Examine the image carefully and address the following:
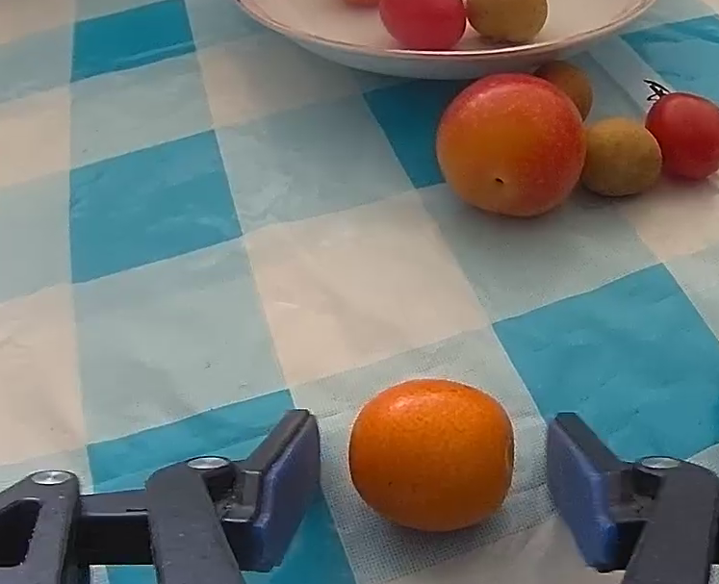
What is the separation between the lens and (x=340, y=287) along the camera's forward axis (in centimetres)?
20.4

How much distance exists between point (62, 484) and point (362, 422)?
64 millimetres

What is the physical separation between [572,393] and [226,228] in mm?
115

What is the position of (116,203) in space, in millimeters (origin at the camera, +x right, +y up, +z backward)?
(-83, 29, -233)

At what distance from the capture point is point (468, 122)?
0.195 metres

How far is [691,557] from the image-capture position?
7.4 centimetres

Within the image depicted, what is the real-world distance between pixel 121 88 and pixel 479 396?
0.688 feet

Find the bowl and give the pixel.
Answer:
(632, 1)

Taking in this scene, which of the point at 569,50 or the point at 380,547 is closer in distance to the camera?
the point at 380,547

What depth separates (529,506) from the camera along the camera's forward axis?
0.519 ft

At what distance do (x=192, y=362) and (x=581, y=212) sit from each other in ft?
0.406

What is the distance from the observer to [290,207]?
0.226 metres

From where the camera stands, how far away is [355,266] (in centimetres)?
20.8

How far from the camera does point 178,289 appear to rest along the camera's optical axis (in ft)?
0.683

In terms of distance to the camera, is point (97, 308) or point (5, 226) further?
point (5, 226)

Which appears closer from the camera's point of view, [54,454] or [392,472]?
[392,472]

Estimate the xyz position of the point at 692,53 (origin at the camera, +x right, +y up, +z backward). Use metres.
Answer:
(0.135, 0.098, -0.262)

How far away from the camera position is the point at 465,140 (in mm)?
195
